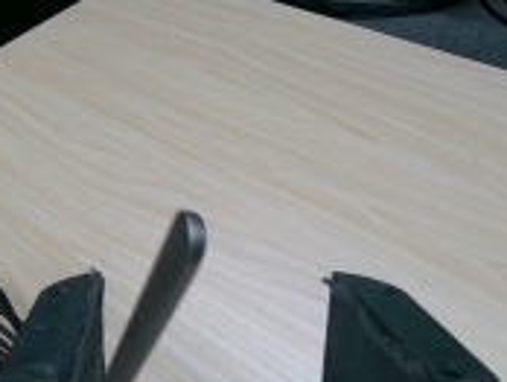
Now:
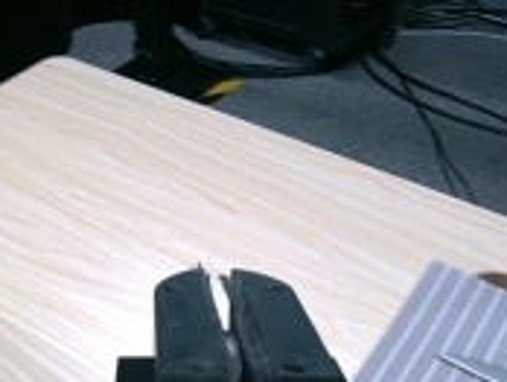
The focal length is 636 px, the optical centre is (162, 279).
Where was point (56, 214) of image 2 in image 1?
[146, 141]
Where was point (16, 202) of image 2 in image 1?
[98, 128]
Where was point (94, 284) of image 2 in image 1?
hidden
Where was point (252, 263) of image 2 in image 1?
[395, 201]
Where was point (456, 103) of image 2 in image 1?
out of view
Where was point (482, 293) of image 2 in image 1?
out of view
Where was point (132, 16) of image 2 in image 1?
out of view
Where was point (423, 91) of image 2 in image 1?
out of view
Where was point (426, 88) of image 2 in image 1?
out of view
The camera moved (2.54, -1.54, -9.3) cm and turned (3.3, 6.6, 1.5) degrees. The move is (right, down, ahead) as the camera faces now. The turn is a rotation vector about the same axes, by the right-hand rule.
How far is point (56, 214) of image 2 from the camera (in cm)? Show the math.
Same point in image 1: (146, 141)
Lens distortion: small
Without the rotation = (146, 141) rotated by (-3.3, -6.6, -1.5) degrees = (70, 179)
Parallax in y = 179 − 214 = -35 px
Pixels from centre = 179 − 279 = -100 px
Depth = (focal length × move down − pixels from centre × move ahead) / parallax = (636 × (-1.54) − (-100) × (-9.3)) / (-35) = (-979.44 − 930) / (-35) = -1909.44 / (-35) = 54.6 cm
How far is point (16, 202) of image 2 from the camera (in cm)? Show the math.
Same point in image 1: (98, 128)
Lens distortion: small
Without the rotation = (98, 128) rotated by (-3.3, -6.6, -1.5) degrees = (20, 166)
Parallax in y = 166 − 202 = -36 px
Pixels from centre = 166 − 279 = -113 px
Depth = (focal length × move down − pixels from centre × move ahead) / parallax = (636 × (-1.54) − (-113) × (-9.3)) / (-36) = (-979.44 − 1050.9) / (-36) = -2030.34 / (-36) = 56.4 cm
